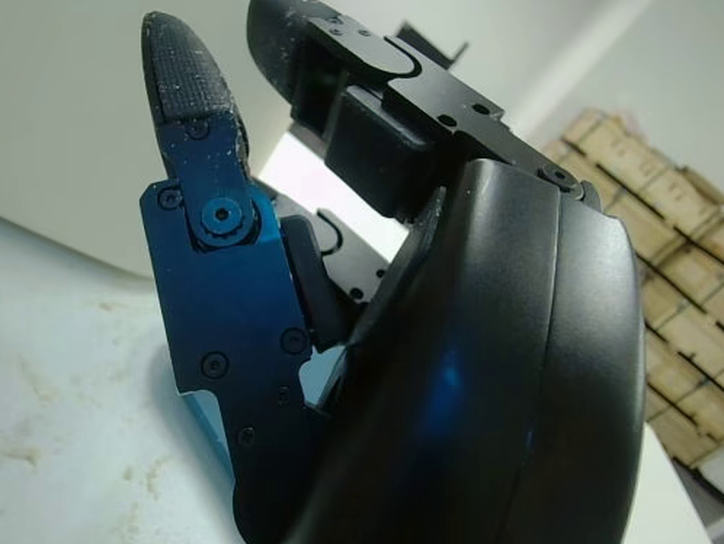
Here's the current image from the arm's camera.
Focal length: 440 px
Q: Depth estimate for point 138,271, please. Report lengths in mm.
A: 236 millimetres
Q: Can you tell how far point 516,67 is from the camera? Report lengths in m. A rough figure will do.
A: 3.23 metres
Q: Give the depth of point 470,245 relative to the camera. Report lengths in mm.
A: 61 millimetres
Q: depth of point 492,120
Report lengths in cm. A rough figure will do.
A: 9 centimetres
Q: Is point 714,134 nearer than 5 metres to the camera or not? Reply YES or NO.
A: YES
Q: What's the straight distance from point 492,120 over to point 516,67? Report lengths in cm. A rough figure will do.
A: 363 centimetres
